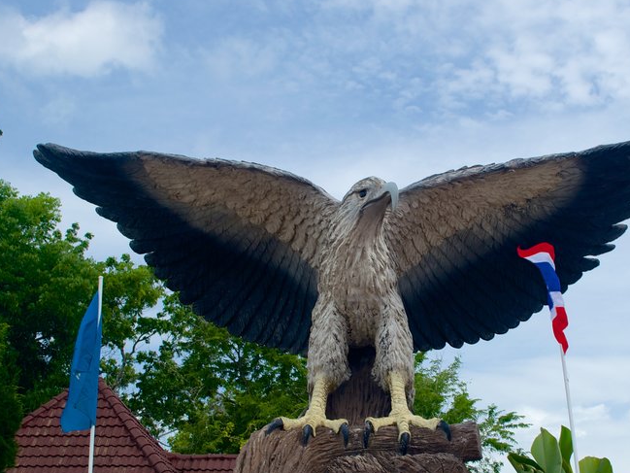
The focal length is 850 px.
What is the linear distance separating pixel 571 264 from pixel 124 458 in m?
7.20

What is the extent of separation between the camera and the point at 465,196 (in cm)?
669

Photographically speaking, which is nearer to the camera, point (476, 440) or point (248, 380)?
point (476, 440)

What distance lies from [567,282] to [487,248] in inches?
33.5

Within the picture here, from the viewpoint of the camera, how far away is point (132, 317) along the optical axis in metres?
20.9

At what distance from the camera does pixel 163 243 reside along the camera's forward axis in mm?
7225

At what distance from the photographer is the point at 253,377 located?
20.1m

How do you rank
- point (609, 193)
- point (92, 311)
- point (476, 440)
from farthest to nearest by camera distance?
point (92, 311)
point (609, 193)
point (476, 440)

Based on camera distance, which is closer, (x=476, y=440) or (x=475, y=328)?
(x=476, y=440)

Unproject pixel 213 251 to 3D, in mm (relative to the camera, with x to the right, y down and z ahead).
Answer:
(-854, 124, 7266)

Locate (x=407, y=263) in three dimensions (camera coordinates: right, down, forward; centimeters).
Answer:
(76, 22, 698)

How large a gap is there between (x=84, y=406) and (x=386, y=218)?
4350 mm

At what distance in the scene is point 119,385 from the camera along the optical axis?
65.8ft

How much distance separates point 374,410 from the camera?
6.46 meters

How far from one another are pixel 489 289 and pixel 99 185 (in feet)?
11.0

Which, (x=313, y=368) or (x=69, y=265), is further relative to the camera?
(x=69, y=265)

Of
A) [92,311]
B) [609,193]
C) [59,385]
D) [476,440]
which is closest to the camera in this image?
[476,440]

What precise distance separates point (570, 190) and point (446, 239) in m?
1.07

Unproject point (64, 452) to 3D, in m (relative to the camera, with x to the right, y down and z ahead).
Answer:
(-3.42, 2.95, 11.91)

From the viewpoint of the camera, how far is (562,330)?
7992mm

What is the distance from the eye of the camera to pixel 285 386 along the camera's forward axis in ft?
63.3

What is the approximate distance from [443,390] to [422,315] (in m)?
13.0

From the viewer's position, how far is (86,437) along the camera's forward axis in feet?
39.8
